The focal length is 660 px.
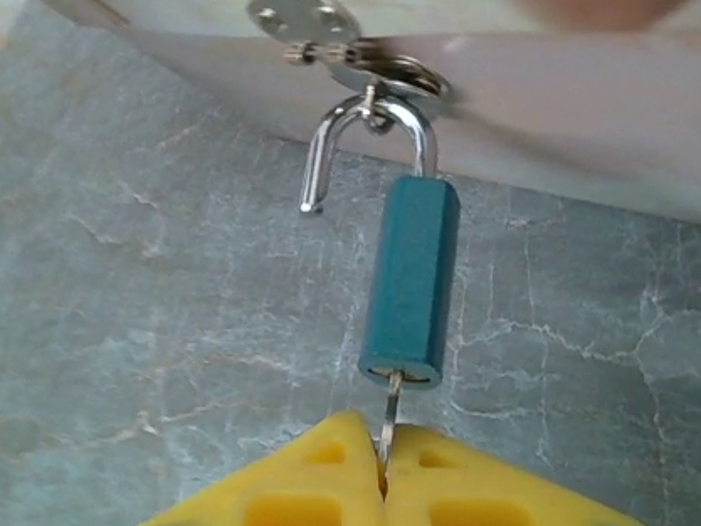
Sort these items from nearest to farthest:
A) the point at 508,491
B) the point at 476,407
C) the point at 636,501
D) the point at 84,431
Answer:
the point at 508,491
the point at 636,501
the point at 476,407
the point at 84,431

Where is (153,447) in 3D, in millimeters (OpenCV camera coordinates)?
(-61, 58, 215)

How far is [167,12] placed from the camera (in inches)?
4.96

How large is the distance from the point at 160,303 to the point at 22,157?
224mm

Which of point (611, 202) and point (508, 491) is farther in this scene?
point (611, 202)

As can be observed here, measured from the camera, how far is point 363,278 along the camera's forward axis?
17.8cm

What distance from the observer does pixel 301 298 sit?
192mm

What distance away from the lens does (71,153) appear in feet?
1.164

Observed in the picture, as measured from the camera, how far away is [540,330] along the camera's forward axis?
13.8 centimetres

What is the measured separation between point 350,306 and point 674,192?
0.298 feet

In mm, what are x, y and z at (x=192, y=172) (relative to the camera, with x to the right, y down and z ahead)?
(-62, -36, 260)

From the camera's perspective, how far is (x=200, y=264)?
0.764ft

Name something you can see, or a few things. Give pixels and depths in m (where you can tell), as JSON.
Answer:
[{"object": "key", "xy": [390, 409]}, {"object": "clasp", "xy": [350, 47]}, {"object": "padlock", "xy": [409, 274], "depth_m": 0.087}]

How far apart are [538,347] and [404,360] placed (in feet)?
0.204

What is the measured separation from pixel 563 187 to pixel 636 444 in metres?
0.052

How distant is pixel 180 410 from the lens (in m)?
0.212

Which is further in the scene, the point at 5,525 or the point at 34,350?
the point at 34,350

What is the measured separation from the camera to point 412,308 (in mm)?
86
